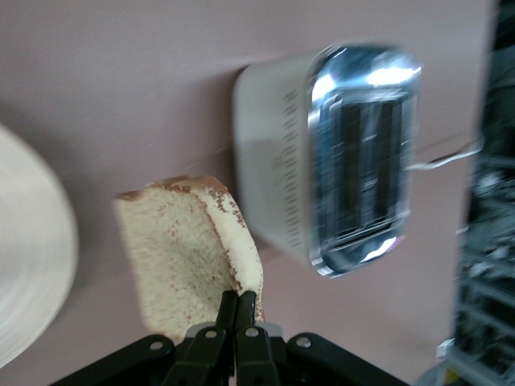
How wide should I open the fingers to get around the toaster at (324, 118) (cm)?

22.2 cm.

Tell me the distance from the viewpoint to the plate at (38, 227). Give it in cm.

31.3 cm.

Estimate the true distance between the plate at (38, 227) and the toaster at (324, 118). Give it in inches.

12.0 in.

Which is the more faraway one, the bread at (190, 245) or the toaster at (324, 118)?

The toaster.

